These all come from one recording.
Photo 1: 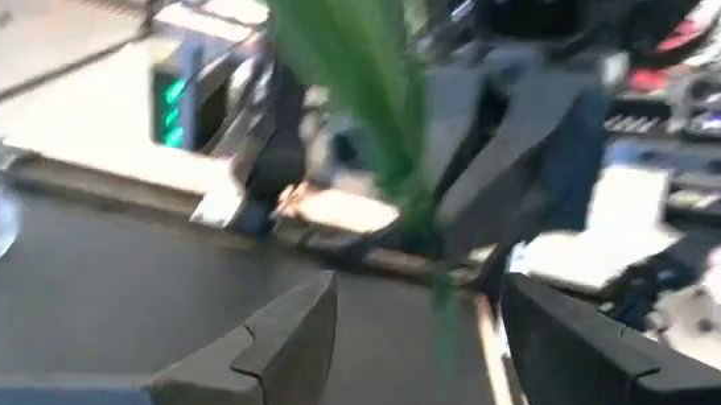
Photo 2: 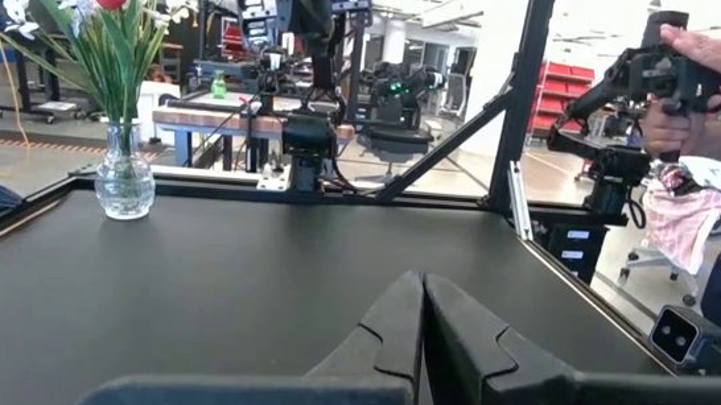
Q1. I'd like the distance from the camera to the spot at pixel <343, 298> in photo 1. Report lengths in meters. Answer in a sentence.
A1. The camera's distance to the spot at pixel <343, 298> in photo 1 comes out to 0.6 m.

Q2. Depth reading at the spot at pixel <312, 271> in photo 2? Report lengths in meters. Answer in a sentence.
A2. The spot at pixel <312, 271> in photo 2 is at a depth of 0.5 m.

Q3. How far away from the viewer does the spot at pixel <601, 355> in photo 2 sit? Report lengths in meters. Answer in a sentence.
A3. The distance between the lens and the spot at pixel <601, 355> in photo 2 is 0.4 m.

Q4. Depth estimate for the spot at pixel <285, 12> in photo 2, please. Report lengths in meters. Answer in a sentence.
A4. Along the camera's viewing axis, the spot at pixel <285, 12> in photo 2 is 0.6 m out.

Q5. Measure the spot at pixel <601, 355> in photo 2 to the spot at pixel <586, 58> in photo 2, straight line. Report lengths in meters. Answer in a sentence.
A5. The direct distance between the spot at pixel <601, 355> in photo 2 and the spot at pixel <586, 58> in photo 2 works out to 4.9 m.

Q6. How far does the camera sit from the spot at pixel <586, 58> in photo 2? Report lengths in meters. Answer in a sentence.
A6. Relative to the camera, the spot at pixel <586, 58> in photo 2 sits at a depth of 4.4 m.

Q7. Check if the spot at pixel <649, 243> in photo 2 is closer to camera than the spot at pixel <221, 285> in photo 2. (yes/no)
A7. no

